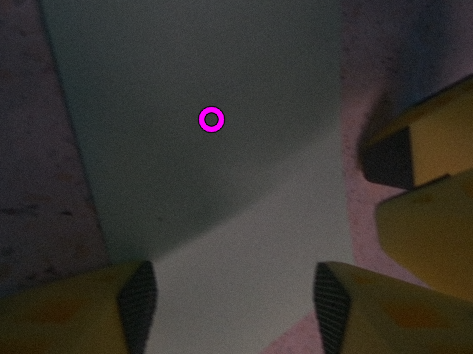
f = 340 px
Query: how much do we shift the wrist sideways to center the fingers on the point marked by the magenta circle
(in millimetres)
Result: left: 6 mm
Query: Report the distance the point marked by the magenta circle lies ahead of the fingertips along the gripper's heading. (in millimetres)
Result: 22 mm
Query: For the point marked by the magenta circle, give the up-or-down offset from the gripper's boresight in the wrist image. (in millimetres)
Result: up: 38 mm
